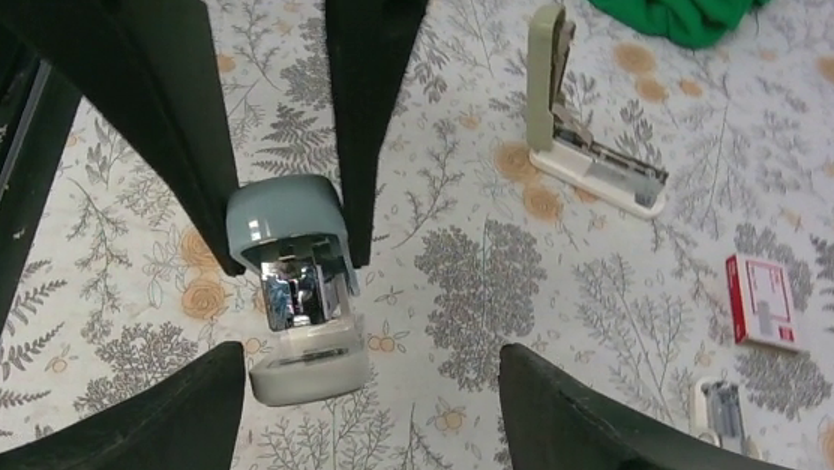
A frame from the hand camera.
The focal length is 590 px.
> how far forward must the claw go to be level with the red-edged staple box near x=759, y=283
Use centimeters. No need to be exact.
18
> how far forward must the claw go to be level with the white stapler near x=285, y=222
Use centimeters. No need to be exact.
2
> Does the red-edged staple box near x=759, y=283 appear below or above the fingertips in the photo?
above
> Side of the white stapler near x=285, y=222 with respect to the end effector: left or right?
left
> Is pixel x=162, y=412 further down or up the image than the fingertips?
down
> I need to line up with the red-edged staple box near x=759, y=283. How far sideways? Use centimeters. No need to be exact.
27 right
